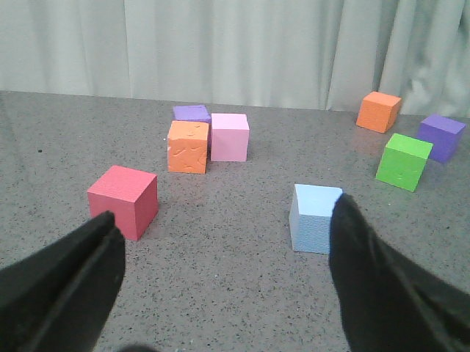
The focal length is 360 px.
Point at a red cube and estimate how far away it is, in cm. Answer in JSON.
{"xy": [123, 202], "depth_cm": 40.8}
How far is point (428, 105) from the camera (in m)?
0.822
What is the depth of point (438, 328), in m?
0.065
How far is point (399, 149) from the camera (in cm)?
54.9
